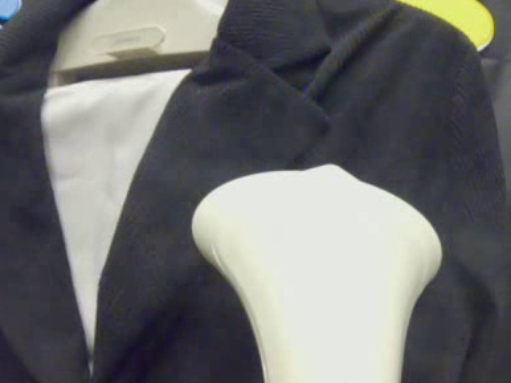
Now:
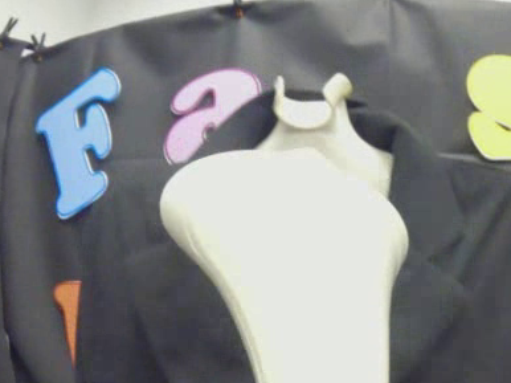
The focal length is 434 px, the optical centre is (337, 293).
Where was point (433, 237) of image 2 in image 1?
hidden
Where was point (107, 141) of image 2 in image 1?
hidden
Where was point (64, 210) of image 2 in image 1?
out of view
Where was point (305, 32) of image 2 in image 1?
hidden
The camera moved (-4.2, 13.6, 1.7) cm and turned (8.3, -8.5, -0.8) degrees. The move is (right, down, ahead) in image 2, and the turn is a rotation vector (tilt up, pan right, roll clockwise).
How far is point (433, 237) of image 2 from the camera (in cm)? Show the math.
Same point in image 1: hidden, so can't triangulate
Depth ~ 21.2 cm
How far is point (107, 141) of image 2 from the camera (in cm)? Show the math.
Same point in image 1: hidden, so can't triangulate
Depth ~ 39.2 cm
